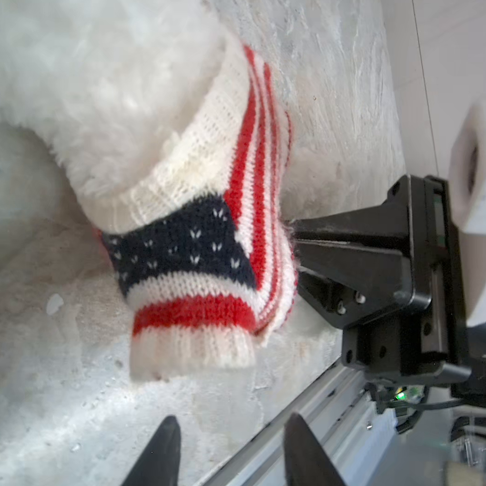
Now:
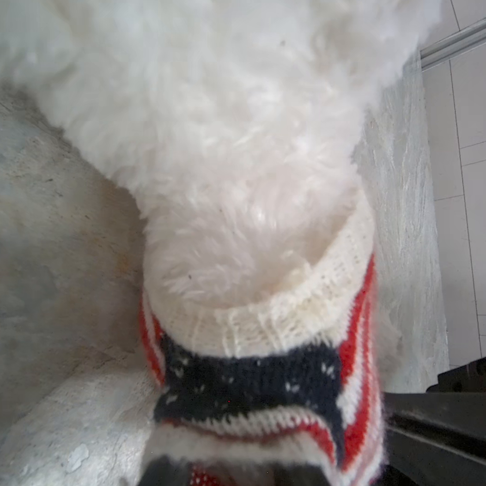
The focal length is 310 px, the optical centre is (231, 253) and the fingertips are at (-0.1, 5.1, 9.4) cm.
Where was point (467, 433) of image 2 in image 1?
[367, 233]
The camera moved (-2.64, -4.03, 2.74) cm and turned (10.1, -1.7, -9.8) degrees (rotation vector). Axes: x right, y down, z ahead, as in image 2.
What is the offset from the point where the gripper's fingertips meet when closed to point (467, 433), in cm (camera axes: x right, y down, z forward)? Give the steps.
In image 1: (367, 233)
Lens distortion: small, but non-square pixels can throw off triangulation
Estimated depth ≈ 12.2 cm
Right of the camera ≈ 9.4 cm
Down from the camera ≈ 6.6 cm
Offset = (right, down, depth) - fingertips = (9.4, 6.6, 12.2) - (-0.1, 5.1, 9.4) = (9.5, 1.5, 2.8) cm
Would the fingertips close on that exact spot? no
